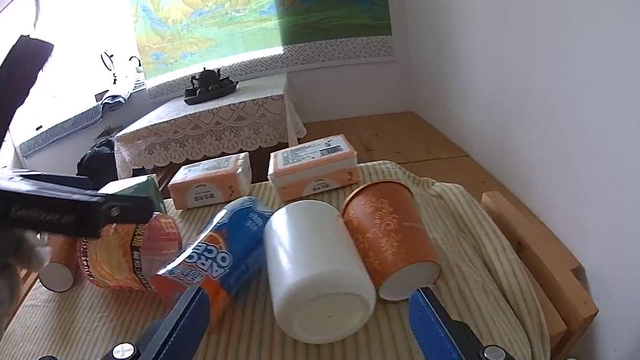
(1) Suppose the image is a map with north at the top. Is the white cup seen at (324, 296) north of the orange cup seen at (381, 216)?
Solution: no
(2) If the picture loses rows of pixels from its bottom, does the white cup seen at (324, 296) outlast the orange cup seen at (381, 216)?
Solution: no
